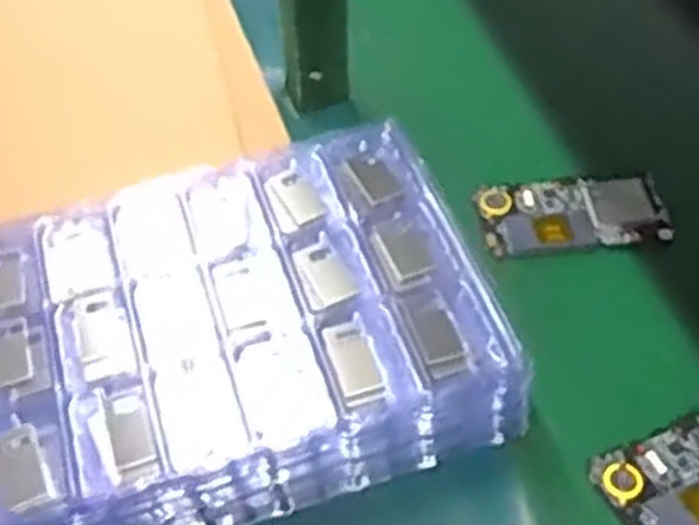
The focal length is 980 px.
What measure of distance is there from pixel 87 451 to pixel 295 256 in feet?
0.518

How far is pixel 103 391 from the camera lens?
520 mm

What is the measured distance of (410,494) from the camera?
1.772 ft

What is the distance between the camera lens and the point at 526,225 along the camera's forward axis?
2.167 feet

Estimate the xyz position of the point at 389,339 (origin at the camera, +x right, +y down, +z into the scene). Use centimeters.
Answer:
(2.2, 4.2, 53.3)

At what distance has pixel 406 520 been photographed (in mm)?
532

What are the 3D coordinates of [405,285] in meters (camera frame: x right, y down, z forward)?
(0.031, 0.013, 0.548)

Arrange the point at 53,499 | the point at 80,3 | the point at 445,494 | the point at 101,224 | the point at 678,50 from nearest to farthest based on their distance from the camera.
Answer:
the point at 53,499, the point at 445,494, the point at 101,224, the point at 678,50, the point at 80,3

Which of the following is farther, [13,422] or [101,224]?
[101,224]

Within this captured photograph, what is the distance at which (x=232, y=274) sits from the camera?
57.8 cm

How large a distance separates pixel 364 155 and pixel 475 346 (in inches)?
6.15

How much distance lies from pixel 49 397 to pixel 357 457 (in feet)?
0.552

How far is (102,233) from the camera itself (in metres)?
0.594

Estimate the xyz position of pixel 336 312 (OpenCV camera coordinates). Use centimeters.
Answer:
(-0.7, 2.7, 54.1)

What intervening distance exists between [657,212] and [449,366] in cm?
23.1

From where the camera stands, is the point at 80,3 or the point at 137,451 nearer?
the point at 137,451

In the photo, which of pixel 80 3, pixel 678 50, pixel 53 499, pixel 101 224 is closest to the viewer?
pixel 53 499

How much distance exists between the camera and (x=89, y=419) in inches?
20.22

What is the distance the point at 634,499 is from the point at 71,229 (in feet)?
1.185

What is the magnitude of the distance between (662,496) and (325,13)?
1.212ft

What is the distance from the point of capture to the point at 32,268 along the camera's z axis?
0.572 metres

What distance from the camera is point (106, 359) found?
1.749 feet
